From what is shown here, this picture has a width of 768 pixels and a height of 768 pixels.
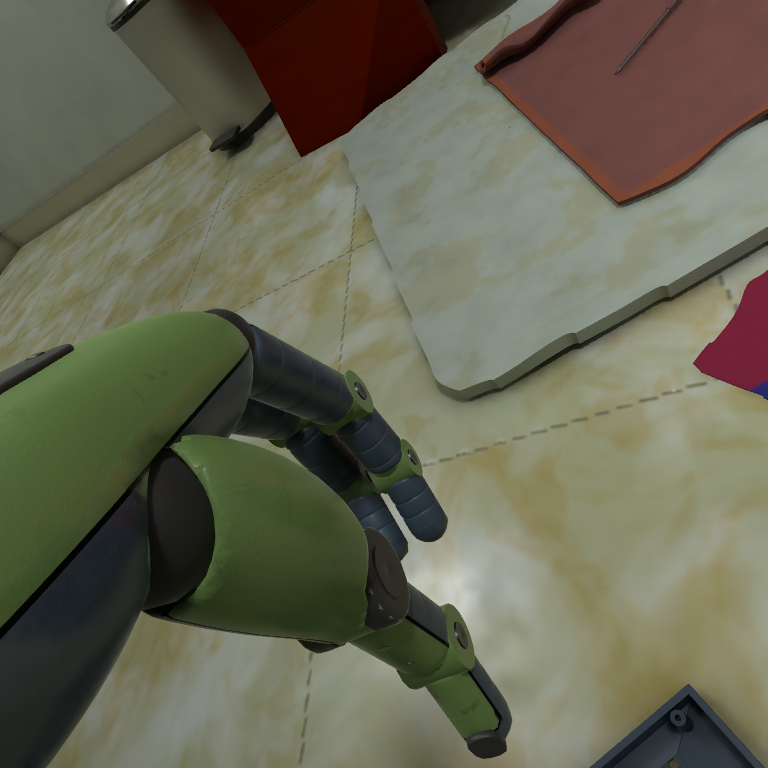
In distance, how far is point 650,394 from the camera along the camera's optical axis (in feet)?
1.476

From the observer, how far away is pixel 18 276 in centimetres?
206.8

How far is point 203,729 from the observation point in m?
0.508

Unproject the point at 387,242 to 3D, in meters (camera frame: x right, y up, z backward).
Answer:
(0.005, 0.189, -0.755)

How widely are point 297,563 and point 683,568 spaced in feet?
1.187

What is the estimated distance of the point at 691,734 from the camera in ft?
1.043

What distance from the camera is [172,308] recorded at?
1.093 m

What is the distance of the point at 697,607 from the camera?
1.160ft

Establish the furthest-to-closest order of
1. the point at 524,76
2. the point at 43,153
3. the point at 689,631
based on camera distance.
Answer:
the point at 43,153, the point at 524,76, the point at 689,631

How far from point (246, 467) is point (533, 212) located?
2.028ft

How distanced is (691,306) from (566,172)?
0.814 ft

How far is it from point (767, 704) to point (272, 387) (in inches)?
13.41

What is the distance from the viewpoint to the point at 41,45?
163.0 cm

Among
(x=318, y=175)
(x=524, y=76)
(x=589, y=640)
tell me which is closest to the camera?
(x=589, y=640)

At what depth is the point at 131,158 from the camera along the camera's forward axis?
1899 mm

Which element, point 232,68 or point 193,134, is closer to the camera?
point 232,68

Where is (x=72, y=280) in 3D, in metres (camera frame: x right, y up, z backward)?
(-0.889, 0.295, -1.618)

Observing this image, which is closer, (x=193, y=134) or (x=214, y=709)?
(x=214, y=709)

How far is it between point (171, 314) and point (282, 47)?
44.27 inches

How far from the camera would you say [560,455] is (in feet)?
1.521

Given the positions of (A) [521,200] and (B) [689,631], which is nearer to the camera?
(B) [689,631]

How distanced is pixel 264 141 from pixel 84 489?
4.722ft

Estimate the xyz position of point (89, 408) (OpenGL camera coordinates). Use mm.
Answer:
(-38, -3, -74)
